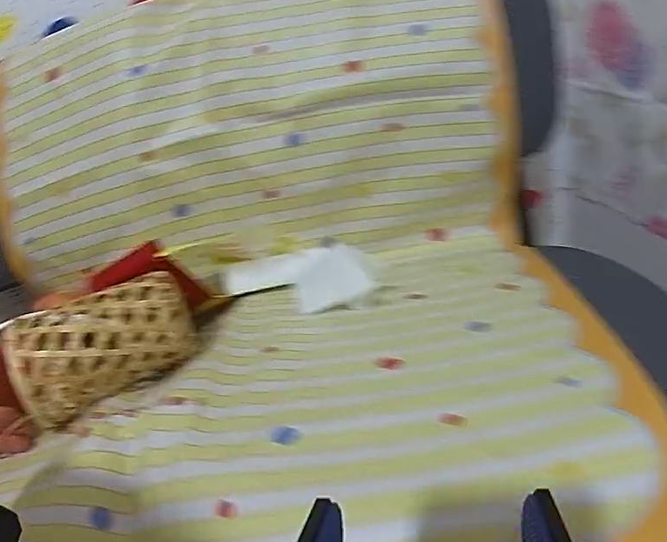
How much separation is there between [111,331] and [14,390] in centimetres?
10.3

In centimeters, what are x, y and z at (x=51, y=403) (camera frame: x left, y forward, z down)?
(20.4, 33.8, 8.2)

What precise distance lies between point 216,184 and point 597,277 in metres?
0.377

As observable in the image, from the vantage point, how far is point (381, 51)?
0.520 m

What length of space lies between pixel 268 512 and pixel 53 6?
27.19 inches

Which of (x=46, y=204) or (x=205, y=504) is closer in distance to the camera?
(x=205, y=504)

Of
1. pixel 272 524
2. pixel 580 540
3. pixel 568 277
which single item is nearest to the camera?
pixel 580 540

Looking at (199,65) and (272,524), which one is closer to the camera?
(272,524)

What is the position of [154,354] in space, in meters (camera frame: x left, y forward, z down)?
(0.131, 0.372, 0.055)

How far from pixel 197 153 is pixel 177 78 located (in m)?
0.084

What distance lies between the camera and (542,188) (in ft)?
2.808

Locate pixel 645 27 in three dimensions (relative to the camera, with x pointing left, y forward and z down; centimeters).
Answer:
(-37.7, 56.4, -34.2)

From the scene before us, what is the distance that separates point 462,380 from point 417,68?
13.24 inches

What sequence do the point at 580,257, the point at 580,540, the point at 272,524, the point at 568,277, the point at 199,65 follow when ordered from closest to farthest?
1. the point at 580,540
2. the point at 272,524
3. the point at 568,277
4. the point at 580,257
5. the point at 199,65

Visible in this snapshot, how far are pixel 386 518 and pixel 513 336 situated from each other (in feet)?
0.588

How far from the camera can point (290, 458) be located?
0.290 metres

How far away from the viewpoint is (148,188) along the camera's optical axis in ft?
1.749

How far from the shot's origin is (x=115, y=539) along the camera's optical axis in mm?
276

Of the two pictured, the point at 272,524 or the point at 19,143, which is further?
the point at 19,143

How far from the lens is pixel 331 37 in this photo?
1.715 ft

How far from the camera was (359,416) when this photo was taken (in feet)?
1.043

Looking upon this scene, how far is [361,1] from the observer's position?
0.521 m

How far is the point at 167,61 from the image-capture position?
20.13 inches
